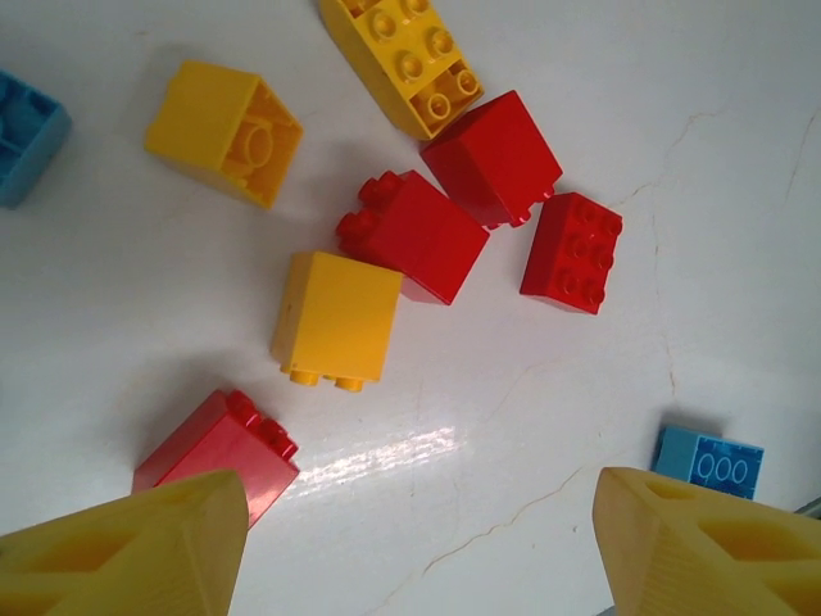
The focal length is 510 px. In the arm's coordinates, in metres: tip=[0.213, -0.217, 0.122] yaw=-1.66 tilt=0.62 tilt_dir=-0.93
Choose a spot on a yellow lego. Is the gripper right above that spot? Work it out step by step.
Yellow lego: at (404, 58)
Where the gripper would land: (284, 390)
Offset right in the picture ≈ 0.039 m
Offset up in the picture ≈ 0.117 m
Picture right, in the arm's axes = (cos(yaw), sin(yaw)) = (cos(-1.66), sin(-1.66)) = (-0.089, -0.996)
Picture up, in the arm's axes = (-sin(yaw), cos(yaw)) = (0.996, -0.089)
Move = offset right × picture right + offset up × picture up = 0.039 × (-0.089, -0.996) + 0.117 × (0.996, -0.089) = (0.113, -0.049) m
Goal = tip + move = (0.213, -0.217) + (0.113, -0.049) = (0.326, -0.266) m
Length of the move = √(0.113² + (-0.049)²) = 0.123 m
Lined up (within 0.02 m)? 0.123 ≥ 0.02, so no
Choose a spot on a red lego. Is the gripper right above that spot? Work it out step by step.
Red lego: at (218, 443)
Where the gripper would land: (284, 390)
Offset right in the picture ≈ -0.026 m
Offset up in the picture ≈ -0.007 m
Picture right, in the arm's axes = (cos(yaw), sin(yaw)) = (cos(-1.66), sin(-1.66)) = (-0.089, -0.996)
Picture up, in the arm's axes = (-sin(yaw), cos(yaw)) = (0.996, -0.089)
Move = offset right × picture right + offset up × picture up = -0.026 × (-0.089, -0.996) + (-0.007) × (0.996, -0.089) = (-0.005, 0.027) m
Goal = tip + move = (0.213, -0.217) + (-0.005, 0.027) = (0.208, -0.190) m
Length of the move = √((-0.005)² + 0.027²) = 0.027 m
Lined up (within 0.02 m)? 0.027 ≥ 0.02, so no
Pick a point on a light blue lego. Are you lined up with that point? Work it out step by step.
Light blue lego: at (23, 152)
Where the gripper would land: (284, 390)
Offset right in the picture ≈ -0.072 m
Offset up in the picture ≈ 0.076 m
Picture right, in the arm's axes = (cos(yaw), sin(yaw)) = (cos(-1.66), sin(-1.66)) = (-0.089, -0.996)
Picture up, in the arm's axes = (-sin(yaw), cos(yaw)) = (0.996, -0.089)
Move = offset right × picture right + offset up × picture up = -0.072 × (-0.089, -0.996) + 0.076 × (0.996, -0.089) = (0.082, 0.065) m
Goal = tip + move = (0.213, -0.217) + (0.082, 0.065) = (0.295, -0.152) m
Length of the move = √(0.082² + 0.065²) = 0.105 m
Lined up (within 0.02 m)? 0.105 ≥ 0.02, so no
